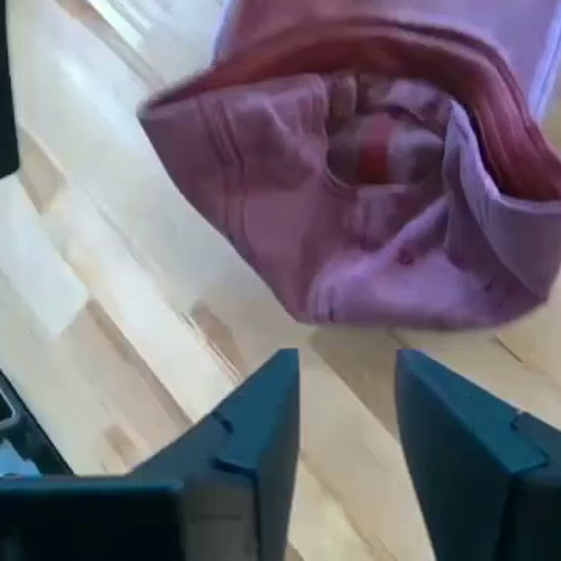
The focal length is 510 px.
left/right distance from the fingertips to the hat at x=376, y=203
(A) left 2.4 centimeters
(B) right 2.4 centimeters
(B)

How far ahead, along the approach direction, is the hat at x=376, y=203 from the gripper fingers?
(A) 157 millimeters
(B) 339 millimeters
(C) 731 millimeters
(A)

